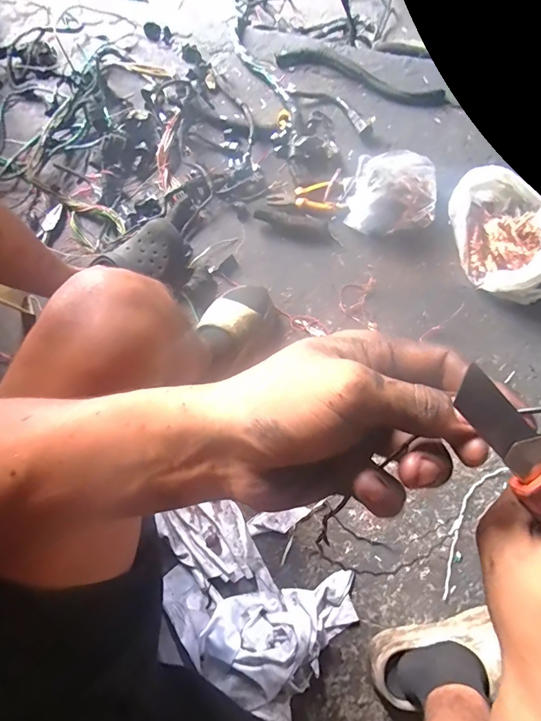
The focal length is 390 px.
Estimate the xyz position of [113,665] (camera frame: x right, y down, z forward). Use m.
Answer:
(-0.139, 0.270, 0.348)

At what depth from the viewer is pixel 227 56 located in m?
0.92

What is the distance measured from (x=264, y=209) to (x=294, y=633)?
0.76 metres

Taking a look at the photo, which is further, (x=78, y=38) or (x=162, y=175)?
(x=78, y=38)

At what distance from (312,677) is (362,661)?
82 millimetres

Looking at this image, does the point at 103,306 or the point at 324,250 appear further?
the point at 324,250

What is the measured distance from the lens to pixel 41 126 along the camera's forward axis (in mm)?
884

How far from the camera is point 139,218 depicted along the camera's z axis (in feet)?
2.68

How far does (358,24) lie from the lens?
1.16m

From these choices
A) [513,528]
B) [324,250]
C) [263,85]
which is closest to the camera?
[513,528]

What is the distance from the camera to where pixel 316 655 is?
606mm

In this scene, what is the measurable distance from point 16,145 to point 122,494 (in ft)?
3.29

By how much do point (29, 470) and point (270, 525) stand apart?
0.55m

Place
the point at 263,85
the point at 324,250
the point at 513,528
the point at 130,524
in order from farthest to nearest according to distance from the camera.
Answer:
the point at 263,85 > the point at 324,250 > the point at 130,524 > the point at 513,528

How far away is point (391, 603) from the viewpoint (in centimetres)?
64.6

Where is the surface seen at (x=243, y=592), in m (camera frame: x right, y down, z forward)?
(-0.046, 0.389, 0.662)

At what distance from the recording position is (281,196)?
821 mm

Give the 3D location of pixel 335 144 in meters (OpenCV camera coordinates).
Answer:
(0.137, -0.454, 0.828)

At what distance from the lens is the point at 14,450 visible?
195mm

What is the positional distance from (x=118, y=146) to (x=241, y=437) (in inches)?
35.47

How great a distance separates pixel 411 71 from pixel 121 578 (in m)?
1.06

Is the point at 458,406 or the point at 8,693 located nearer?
the point at 458,406

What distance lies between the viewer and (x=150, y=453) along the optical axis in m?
0.18
